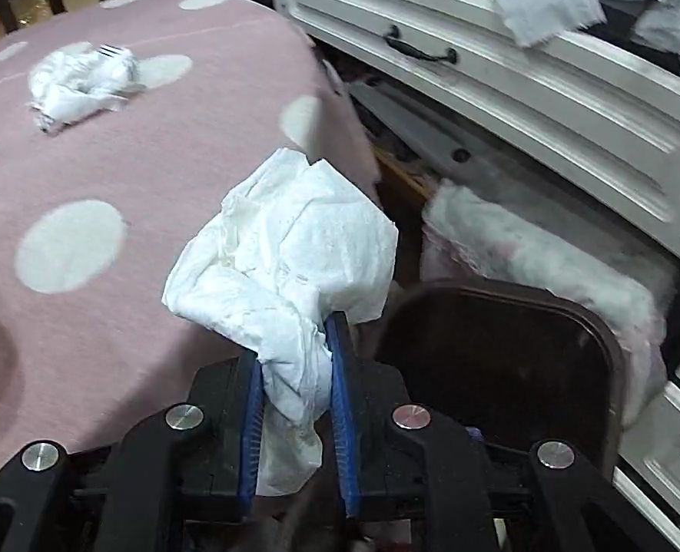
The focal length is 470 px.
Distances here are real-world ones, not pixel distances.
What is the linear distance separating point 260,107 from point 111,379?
0.195 metres

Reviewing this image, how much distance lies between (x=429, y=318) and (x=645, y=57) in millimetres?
287

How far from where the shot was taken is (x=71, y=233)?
8.92 inches

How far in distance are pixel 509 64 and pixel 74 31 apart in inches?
20.82

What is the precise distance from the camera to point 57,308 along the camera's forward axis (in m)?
0.194

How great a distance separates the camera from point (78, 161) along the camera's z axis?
272mm

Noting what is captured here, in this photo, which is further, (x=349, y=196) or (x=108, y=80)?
(x=108, y=80)

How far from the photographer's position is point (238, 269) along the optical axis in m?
0.121

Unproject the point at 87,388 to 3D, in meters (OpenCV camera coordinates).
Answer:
(-0.099, 0.048, 0.167)

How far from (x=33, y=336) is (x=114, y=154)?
14.0cm

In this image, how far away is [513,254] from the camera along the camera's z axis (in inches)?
20.11

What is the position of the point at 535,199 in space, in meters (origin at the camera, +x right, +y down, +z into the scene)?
(0.249, -0.091, 0.560)

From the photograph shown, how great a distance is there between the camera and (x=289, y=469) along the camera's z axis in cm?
11.5

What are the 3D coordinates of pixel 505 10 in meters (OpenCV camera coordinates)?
(0.152, -0.226, 0.349)

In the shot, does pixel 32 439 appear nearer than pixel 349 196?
No

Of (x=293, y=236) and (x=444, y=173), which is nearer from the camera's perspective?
(x=293, y=236)

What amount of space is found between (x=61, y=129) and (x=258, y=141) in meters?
0.176

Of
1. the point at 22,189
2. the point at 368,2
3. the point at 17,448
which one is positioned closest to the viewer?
the point at 17,448

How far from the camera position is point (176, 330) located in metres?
0.184

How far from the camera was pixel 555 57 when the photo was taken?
1.143ft

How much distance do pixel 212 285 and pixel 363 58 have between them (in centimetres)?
57.1

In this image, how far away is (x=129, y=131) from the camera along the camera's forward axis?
0.288 m

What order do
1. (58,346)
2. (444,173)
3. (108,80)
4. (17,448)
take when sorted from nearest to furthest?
(17,448) < (58,346) < (108,80) < (444,173)
